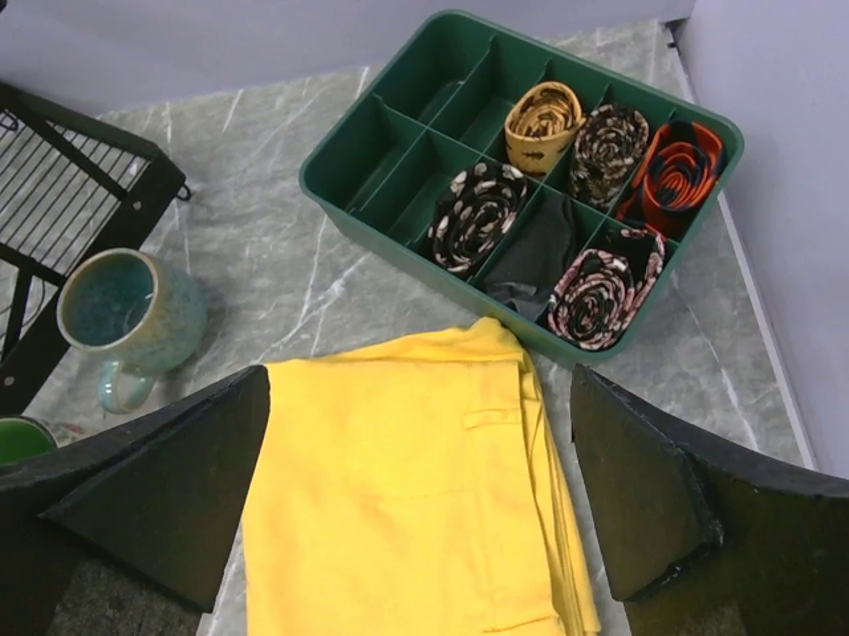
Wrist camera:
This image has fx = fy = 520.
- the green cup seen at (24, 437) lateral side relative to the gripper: Left
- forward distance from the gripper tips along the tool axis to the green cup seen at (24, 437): 9.5 centimetres
